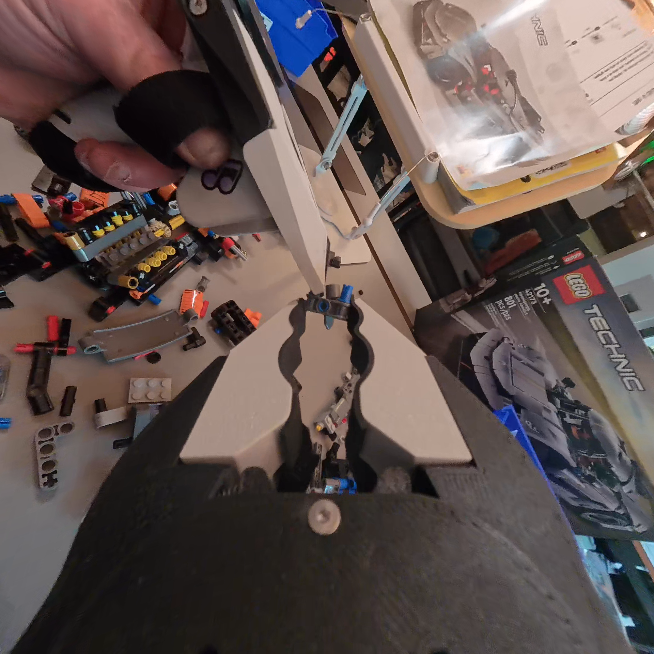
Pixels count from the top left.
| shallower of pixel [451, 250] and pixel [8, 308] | pixel [8, 308] |
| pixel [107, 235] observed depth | 0.175 m |
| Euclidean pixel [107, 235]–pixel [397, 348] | 0.194 m |
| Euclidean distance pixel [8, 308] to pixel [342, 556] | 0.216 m |
